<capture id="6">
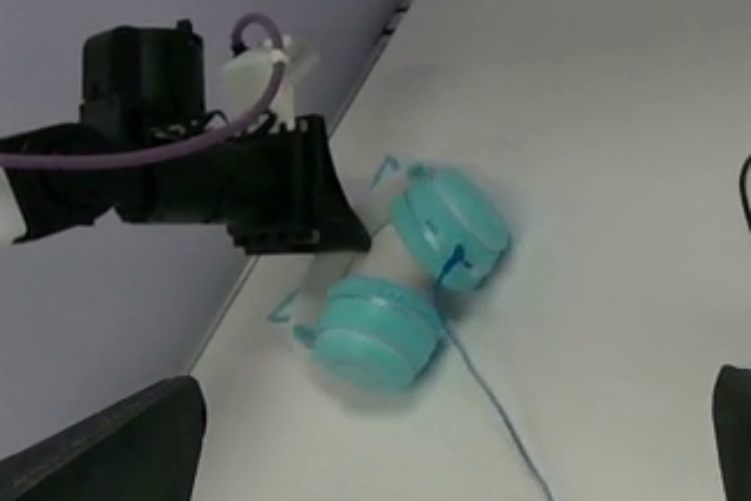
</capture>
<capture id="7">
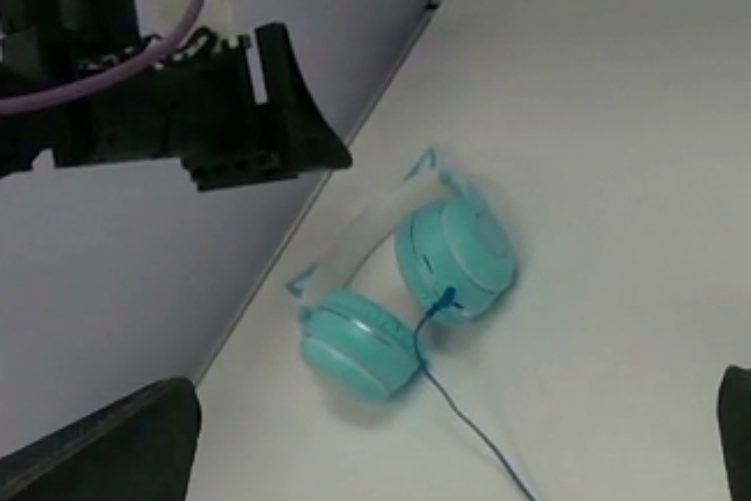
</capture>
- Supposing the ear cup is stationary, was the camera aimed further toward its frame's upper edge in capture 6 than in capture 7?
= no
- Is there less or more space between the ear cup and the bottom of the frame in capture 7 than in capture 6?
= less
